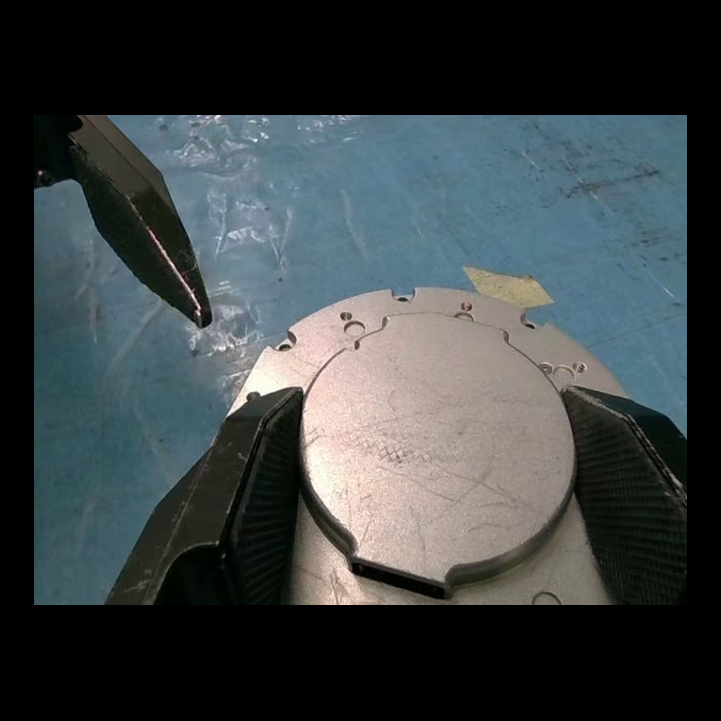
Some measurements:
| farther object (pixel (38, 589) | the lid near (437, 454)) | pixel (38, 589) |
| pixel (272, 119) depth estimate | 28 cm |
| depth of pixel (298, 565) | 8 cm |
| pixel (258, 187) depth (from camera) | 23 cm |
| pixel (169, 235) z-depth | 11 cm |
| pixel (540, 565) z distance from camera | 8 cm |
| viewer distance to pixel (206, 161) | 25 cm |
